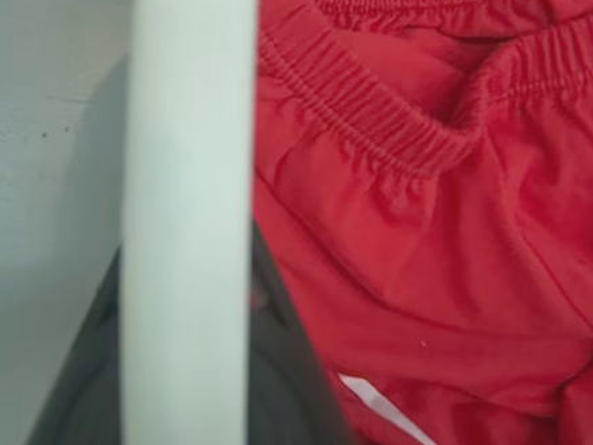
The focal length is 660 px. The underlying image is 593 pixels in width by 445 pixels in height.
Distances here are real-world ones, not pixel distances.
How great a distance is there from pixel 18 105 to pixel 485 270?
15.1 cm

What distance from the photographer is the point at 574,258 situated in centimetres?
18.8

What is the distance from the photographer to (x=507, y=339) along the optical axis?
0.206 metres

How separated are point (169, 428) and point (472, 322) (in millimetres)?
151

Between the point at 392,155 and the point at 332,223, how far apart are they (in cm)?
2.3

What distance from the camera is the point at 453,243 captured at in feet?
0.619

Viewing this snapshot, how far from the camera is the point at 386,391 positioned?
20.6 cm

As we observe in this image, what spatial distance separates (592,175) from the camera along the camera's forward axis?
18.5 cm

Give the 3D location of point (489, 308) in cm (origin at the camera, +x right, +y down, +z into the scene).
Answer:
(5.3, 2.4, 19.3)

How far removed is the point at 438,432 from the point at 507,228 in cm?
6.8

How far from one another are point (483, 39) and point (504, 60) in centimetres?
1.4

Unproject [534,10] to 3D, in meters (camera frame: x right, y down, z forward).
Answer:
(0.063, -0.057, 0.182)

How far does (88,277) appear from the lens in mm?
212

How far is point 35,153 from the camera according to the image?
20.4 cm

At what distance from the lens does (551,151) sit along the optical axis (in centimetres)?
18.5

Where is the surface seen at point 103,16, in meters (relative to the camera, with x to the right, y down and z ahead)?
(-0.064, -0.069, 0.208)

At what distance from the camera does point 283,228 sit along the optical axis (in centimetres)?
17.4
